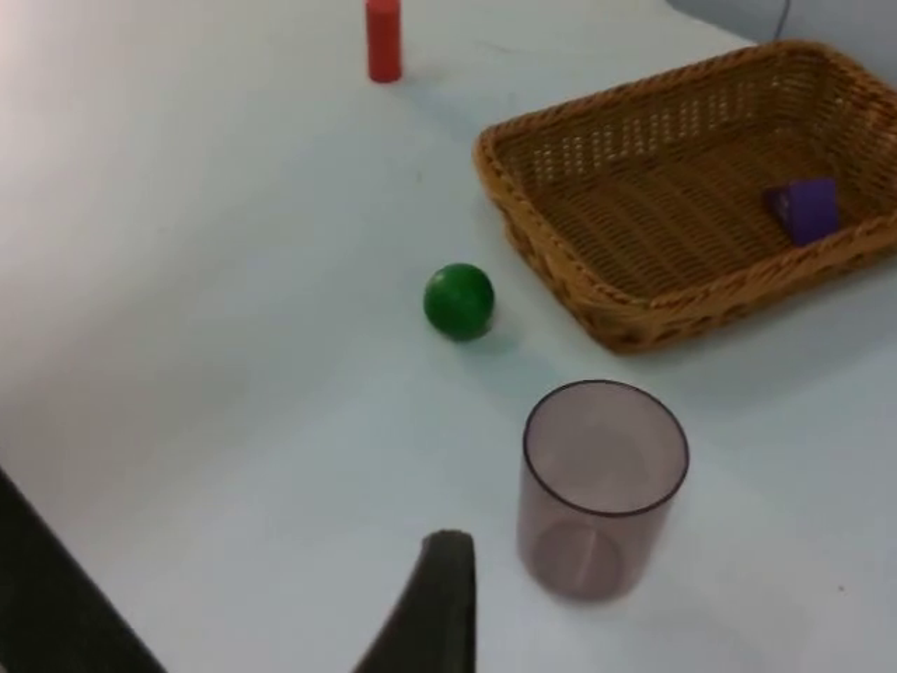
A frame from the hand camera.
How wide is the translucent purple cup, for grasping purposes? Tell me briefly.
Measured across, the translucent purple cup comes to 6.3 centimetres.

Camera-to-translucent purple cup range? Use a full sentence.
Looking through the camera, the translucent purple cup is about 41.3 centimetres away.

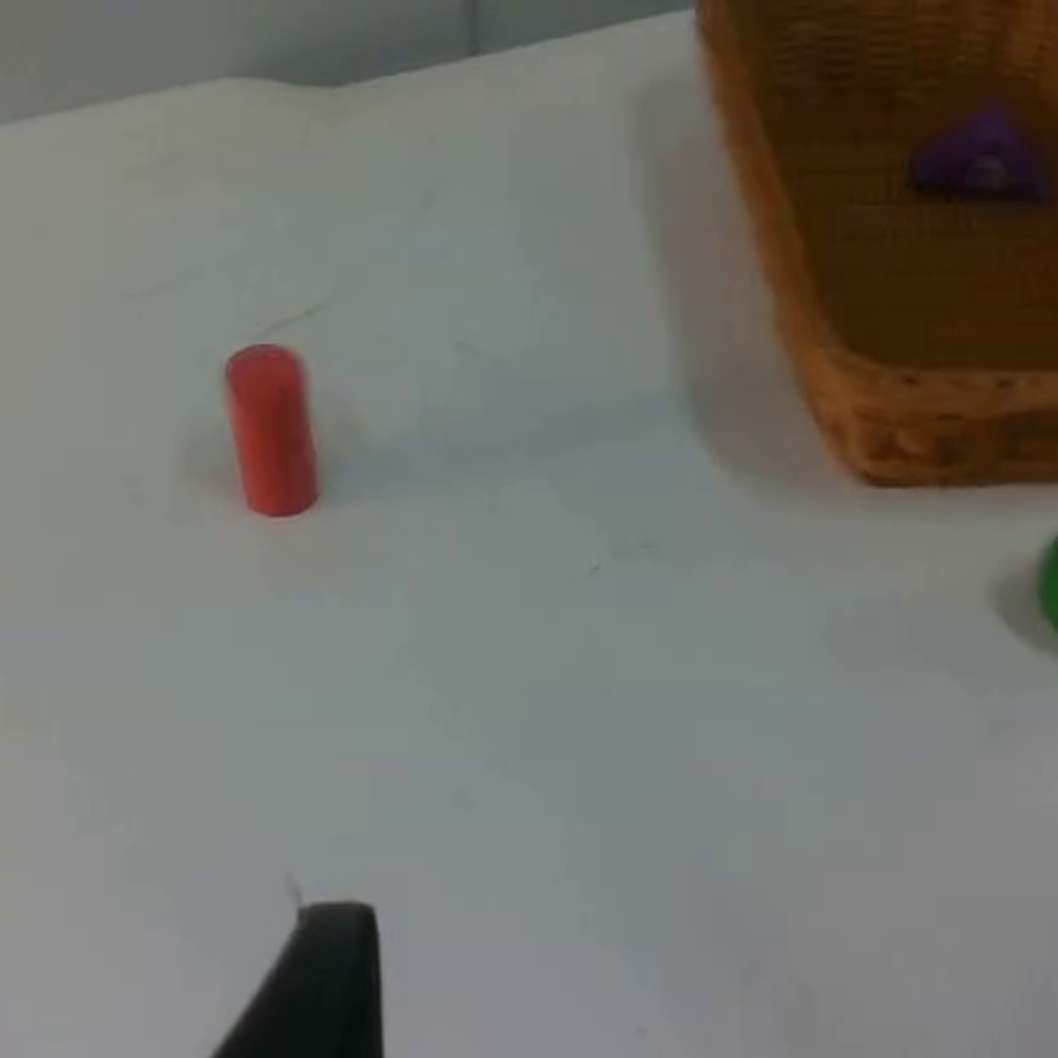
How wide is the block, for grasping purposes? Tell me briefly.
Measured across, the block comes to 3.6 centimetres.

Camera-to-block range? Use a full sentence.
Looking through the camera, the block is about 64.7 centimetres away.

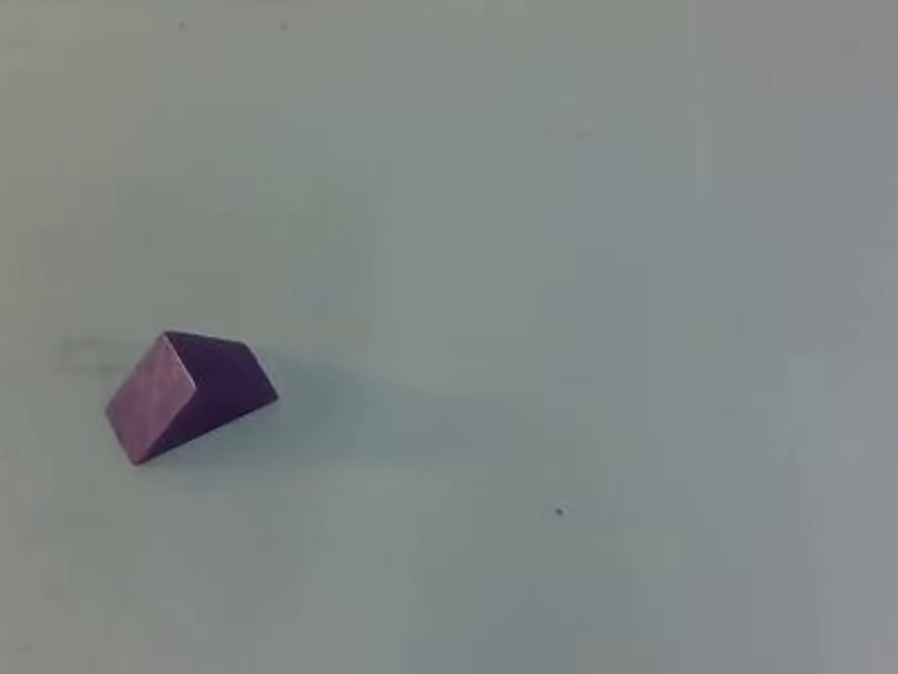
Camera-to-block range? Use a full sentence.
Looking through the camera, the block is about 46.8 centimetres away.

